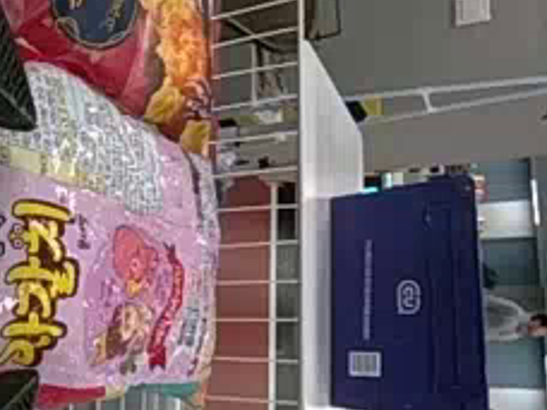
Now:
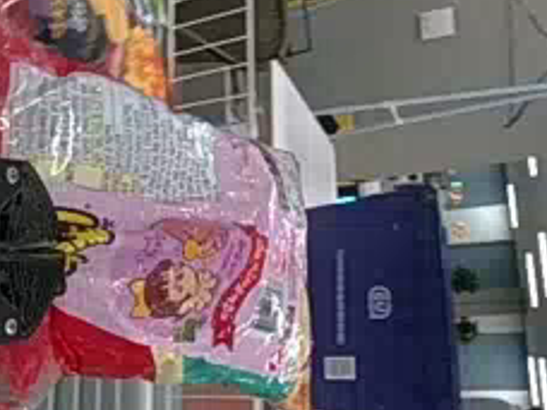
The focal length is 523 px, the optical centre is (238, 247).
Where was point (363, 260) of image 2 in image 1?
[392, 252]
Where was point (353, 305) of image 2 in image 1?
[381, 299]
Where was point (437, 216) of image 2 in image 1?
[474, 208]
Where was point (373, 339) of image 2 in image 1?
[399, 335]
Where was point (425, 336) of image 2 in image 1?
[457, 334]
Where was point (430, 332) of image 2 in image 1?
[462, 329]
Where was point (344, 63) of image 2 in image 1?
[374, 48]
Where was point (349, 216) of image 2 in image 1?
[378, 207]
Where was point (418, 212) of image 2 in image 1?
[455, 202]
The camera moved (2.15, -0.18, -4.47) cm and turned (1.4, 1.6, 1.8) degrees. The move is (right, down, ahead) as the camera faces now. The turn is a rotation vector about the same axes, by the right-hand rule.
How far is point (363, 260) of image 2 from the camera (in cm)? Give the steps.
Same point in image 1: (392, 252)
Lens distortion: small
With the camera's turn undone = (392, 252) rotated by (-1.4, -1.6, -1.8) degrees = (377, 260)
Disparity in x = 377 - 363 = 14 px
Pixels from centre = 377 - 238 = 139 px
Depth = (focal length · move right - pixels from centre · move ahead) / disparity = (523 · 2.15 - 139 · (-4.47)) / 14 = (1124.45 - (-621.33)) / 14 = 1745.78 / 14 = 124.7 cm
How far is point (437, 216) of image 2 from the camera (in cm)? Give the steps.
Same point in image 1: (474, 208)
Lens distortion: small
With the camera's turn undone = (474, 208) rotated by (-1.4, -1.6, -1.8) degrees = (455, 214)
Disparity in x = 455 - 437 = 18 px
Pixels from centre = 455 - 238 = 217 px
Depth = (focal length · move right - pixels from centre · move ahead) / disparity = (523 · 2.15 - 217 · (-4.47)) / 18 = (1124.45 - (-969.99)) / 18 = 2094.44 / 18 = 116.4 cm
